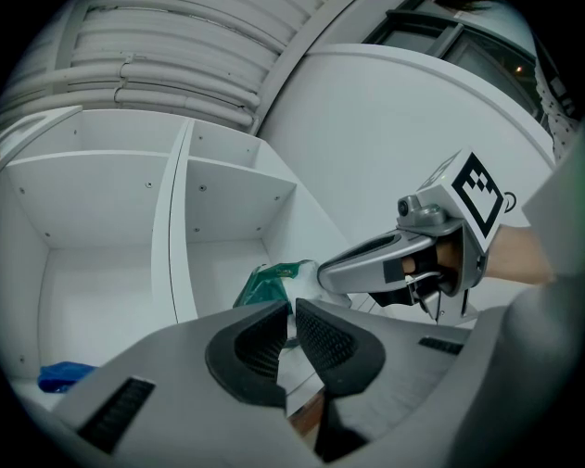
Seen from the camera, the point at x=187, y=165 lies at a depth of 19 cm.
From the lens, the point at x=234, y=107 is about 98 cm away.
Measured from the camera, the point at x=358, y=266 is 11 cm away.
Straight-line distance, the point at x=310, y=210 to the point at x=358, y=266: 24 cm.
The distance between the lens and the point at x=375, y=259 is 10 cm.
